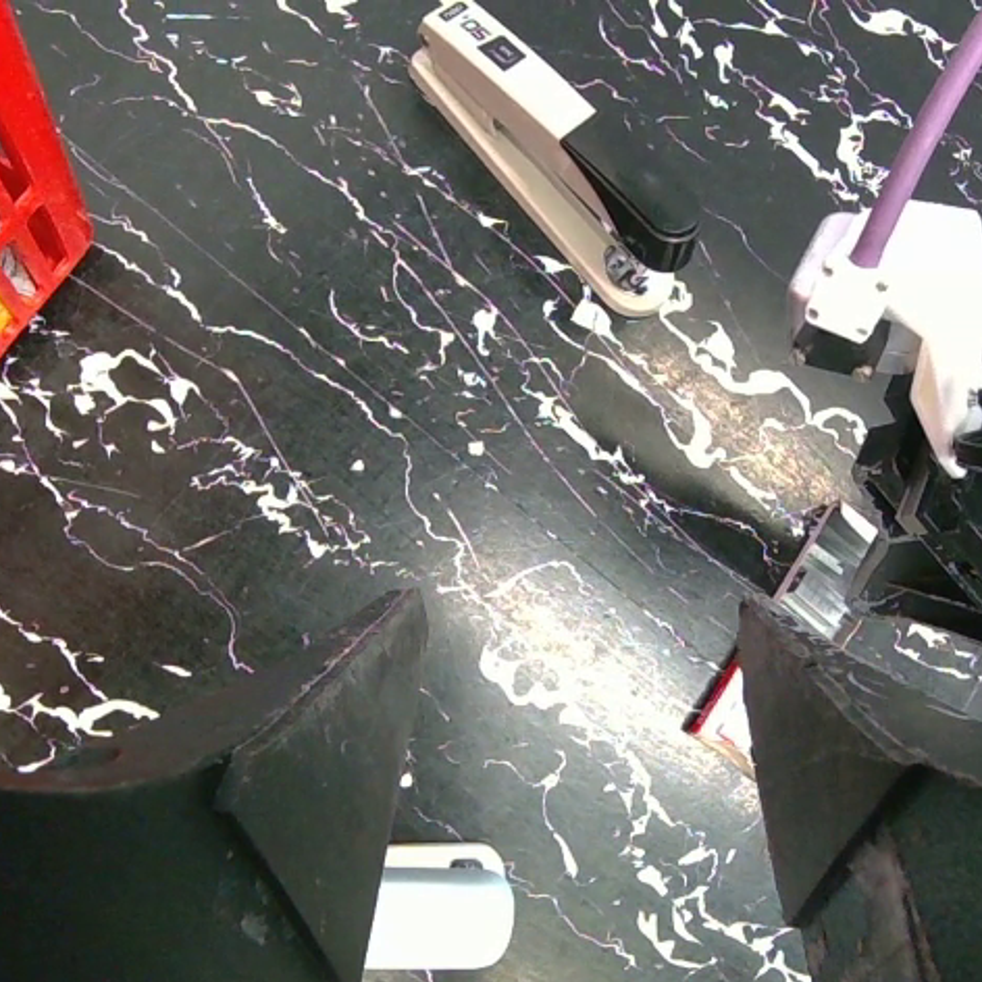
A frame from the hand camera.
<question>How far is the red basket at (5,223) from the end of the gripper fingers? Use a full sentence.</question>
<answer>The separation between the fingertips and the red basket at (5,223) measures 22.5 centimeters.</answer>
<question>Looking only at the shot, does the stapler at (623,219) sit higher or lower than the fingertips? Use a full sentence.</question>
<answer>In the shot, the stapler at (623,219) appears higher than the fingertips.</answer>
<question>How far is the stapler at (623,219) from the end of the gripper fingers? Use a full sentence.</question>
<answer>The separation between the fingertips and the stapler at (623,219) measures 21.8 centimeters.</answer>
